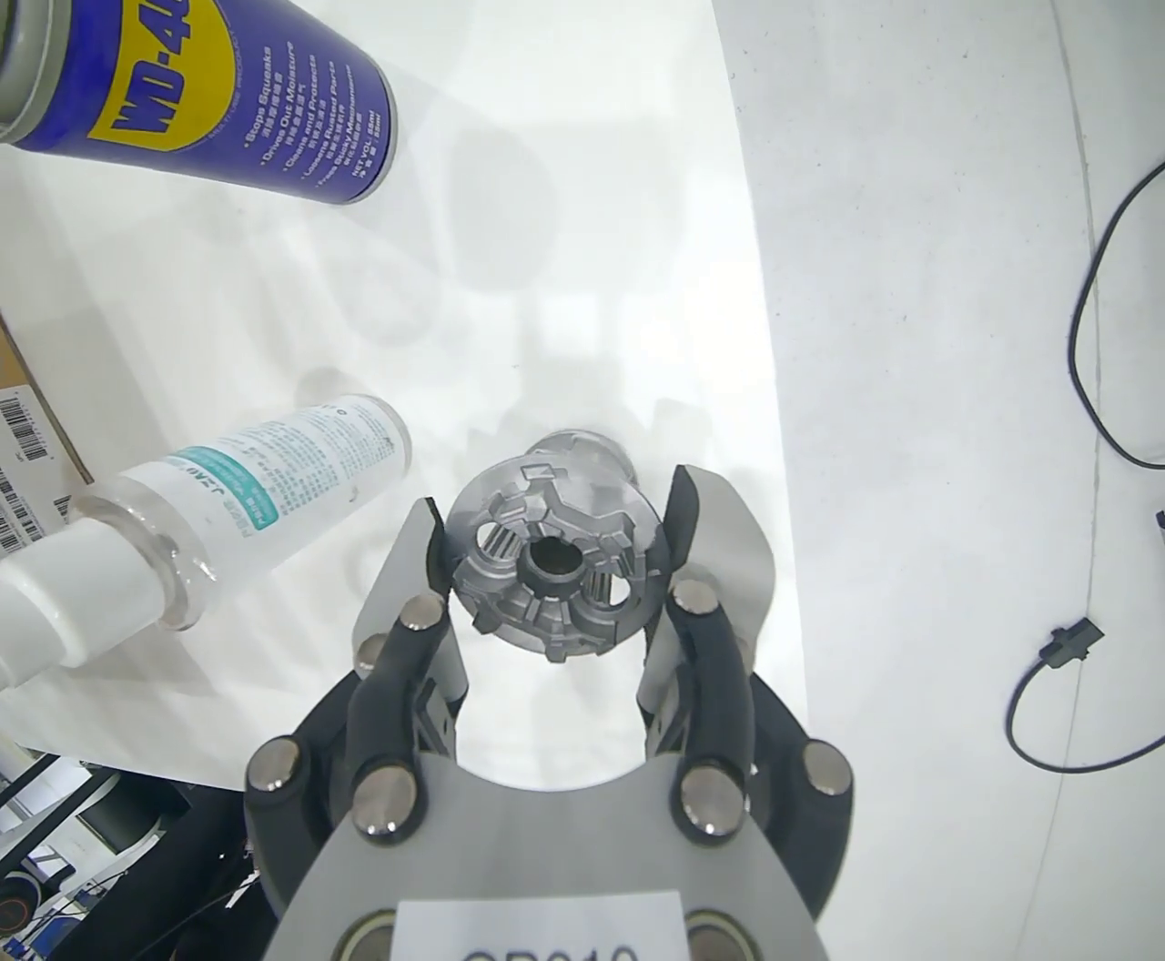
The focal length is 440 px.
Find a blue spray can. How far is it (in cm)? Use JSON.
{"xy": [237, 91], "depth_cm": 8.0}
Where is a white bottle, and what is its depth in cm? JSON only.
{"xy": [164, 539], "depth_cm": 9.3}
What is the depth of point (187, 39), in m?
0.066
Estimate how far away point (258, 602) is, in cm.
23.5
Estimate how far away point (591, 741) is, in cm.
22.1
